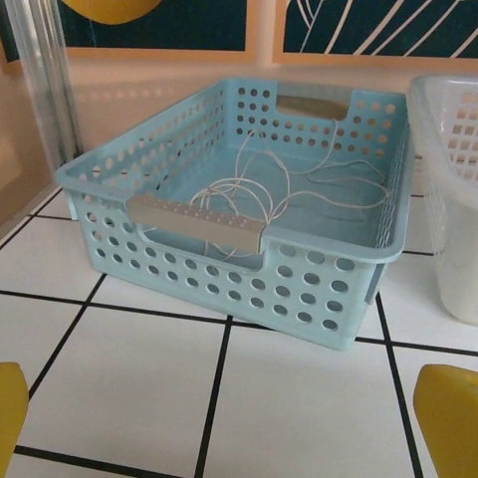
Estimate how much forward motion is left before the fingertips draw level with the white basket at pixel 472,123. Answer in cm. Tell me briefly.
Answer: Still 31.2 cm.
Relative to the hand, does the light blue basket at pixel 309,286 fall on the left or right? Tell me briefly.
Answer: The answer is right.
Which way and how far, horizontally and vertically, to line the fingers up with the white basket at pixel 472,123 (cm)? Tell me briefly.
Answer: Just 24.2 cm right and 0.8 cm up.
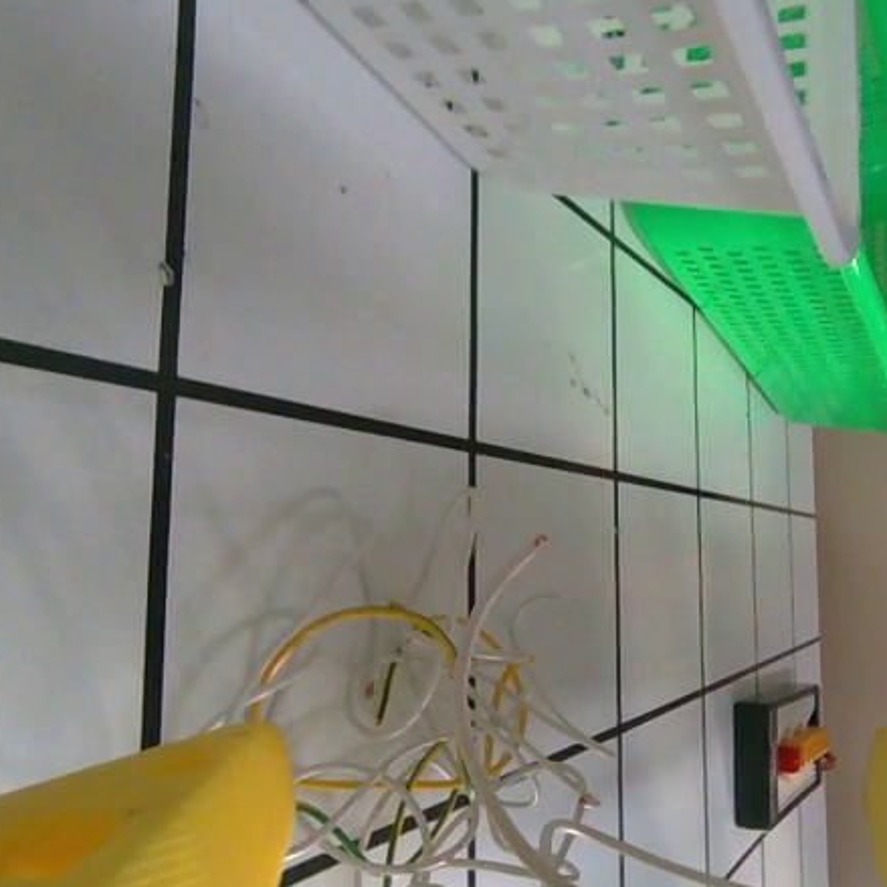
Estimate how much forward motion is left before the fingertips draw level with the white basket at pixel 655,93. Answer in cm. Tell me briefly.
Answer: Still 11.9 cm.
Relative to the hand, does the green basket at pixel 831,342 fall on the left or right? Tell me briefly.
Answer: The answer is right.
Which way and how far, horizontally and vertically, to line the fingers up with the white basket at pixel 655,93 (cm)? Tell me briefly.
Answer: Just 1.7 cm right and 6.9 cm up.
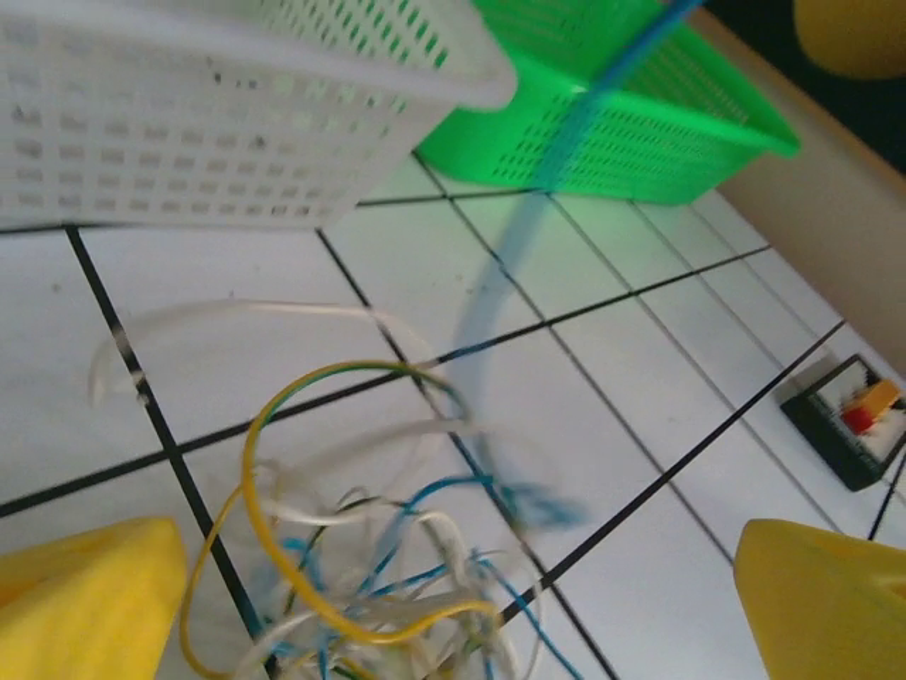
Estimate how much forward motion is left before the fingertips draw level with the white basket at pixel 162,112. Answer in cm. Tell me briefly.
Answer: Still 10.7 cm.
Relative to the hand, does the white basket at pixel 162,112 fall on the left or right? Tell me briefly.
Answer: The answer is left.
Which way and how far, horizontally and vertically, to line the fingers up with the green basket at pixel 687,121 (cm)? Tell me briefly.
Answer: Just 14.0 cm right and 4.3 cm up.
